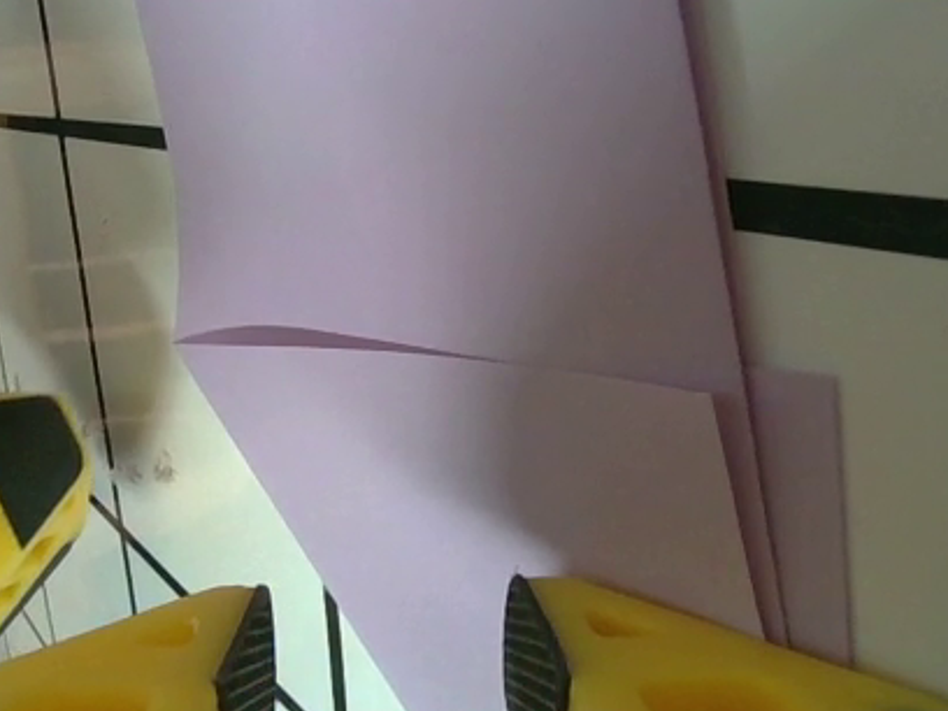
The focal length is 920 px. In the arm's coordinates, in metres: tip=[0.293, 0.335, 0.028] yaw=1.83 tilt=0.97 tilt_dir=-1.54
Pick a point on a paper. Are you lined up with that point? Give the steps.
Paper: pixel (428, 477)
Going straight down, the gripper lands at: (515, 573)
Gap right in the picture ~ -0.015 m
Gap up in the picture ~ 0.006 m
Picture right, in the arm's axes = (cos(yaw), sin(yaw)) = (cos(1.83), sin(1.83)) = (-0.256, 0.967)
Picture up, in the arm's axes = (-sin(yaw), cos(yaw)) = (-0.967, -0.256)
Move = gap right * picture right + gap up * picture up = -0.015 * (-0.256, 0.967) + 0.006 * (-0.967, -0.256) = (-0.002, -0.016) m
Target = tip + move = (0.293, 0.335) + (-0.002, -0.016) = (0.291, 0.319) m
Distance to move = sqrt((-0.002)**2 + (-0.016)**2) = 0.016 m
Lined up (within 0.02 m)? 0.016 < 0.02, so yes
